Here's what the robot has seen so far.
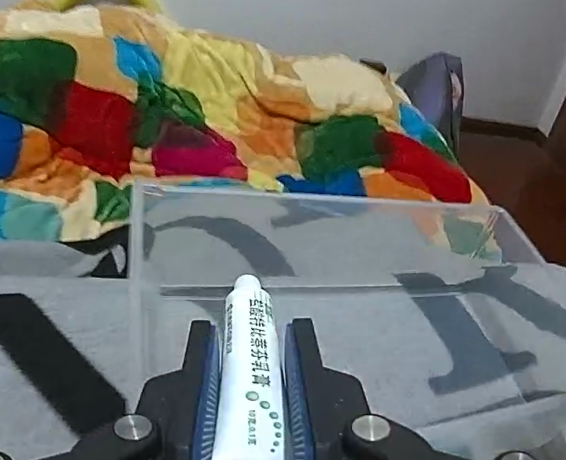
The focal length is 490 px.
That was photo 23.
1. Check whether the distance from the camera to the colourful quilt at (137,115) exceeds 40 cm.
yes
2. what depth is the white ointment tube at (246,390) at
roughly 10.4 cm
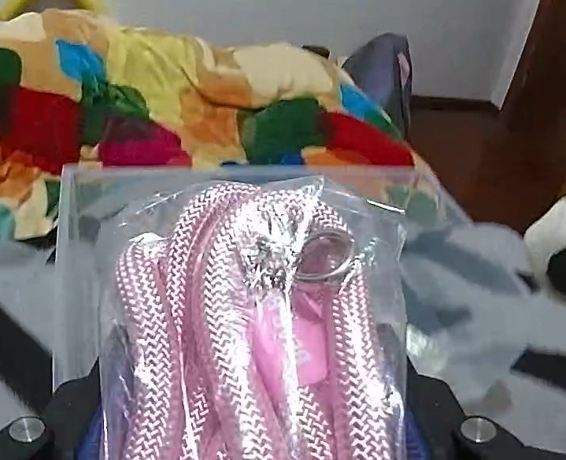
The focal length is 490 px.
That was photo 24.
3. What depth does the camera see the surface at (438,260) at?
roughly 39.6 cm
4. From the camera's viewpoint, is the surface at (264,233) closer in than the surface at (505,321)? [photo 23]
yes
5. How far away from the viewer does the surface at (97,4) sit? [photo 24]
roughly 145.4 cm
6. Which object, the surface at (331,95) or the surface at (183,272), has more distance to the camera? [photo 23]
the surface at (331,95)
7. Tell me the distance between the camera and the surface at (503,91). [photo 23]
roughly 216.0 cm
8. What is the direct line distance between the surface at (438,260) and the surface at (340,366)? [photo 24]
roughly 32.7 cm
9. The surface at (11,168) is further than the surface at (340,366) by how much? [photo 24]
roughly 49.9 cm
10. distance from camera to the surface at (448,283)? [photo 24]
roughly 37.5 cm
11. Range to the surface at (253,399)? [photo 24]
roughly 8.6 cm
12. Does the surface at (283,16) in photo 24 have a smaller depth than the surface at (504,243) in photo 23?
no
